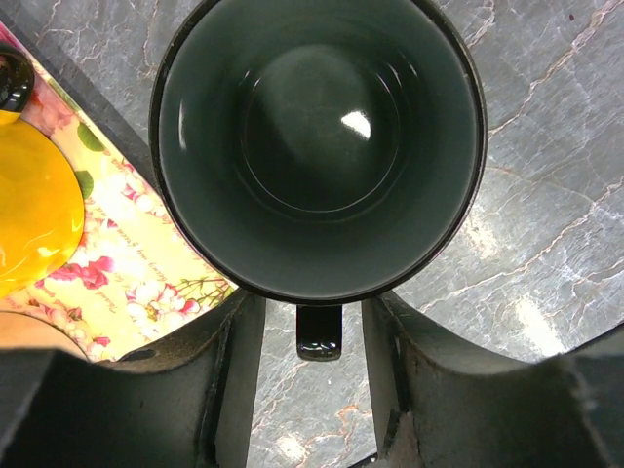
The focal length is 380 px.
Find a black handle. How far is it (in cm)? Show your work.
Location: (16, 67)
Edges: (17, 50), (17, 115)
Span in the image = 115 − 50 = 65 px
Physical span ≈ 2.7 cm
Distance from the camera = focal length × physical span ÷ span in the image = 380 × 2.7 ÷ 65 = 15.8 cm
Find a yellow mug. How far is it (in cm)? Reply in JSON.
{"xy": [42, 205], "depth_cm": 16.3}
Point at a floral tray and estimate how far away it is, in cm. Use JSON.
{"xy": [124, 292], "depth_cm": 20.6}
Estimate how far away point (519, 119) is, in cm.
18.0
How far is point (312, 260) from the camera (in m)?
0.118
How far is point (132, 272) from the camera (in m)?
0.202
